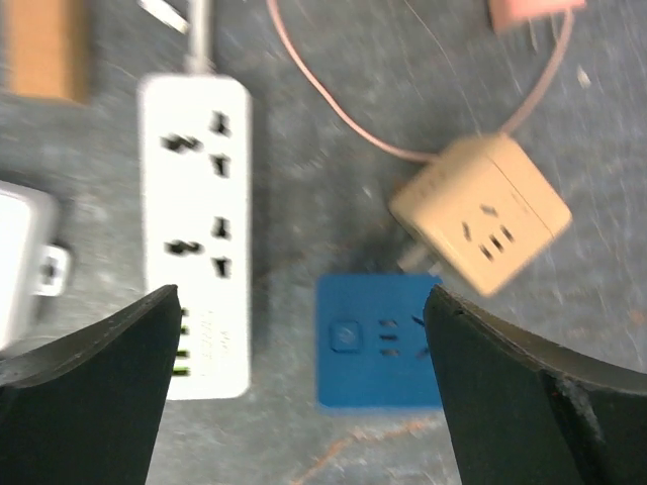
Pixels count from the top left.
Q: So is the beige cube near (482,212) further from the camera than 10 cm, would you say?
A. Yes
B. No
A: A
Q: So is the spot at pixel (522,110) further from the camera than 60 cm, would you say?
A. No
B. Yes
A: A
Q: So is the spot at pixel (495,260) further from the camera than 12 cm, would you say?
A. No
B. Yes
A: B
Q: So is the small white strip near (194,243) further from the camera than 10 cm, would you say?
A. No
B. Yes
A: B
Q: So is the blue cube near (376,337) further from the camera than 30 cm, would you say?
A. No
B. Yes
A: A
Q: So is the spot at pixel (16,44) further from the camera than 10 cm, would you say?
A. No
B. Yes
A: B
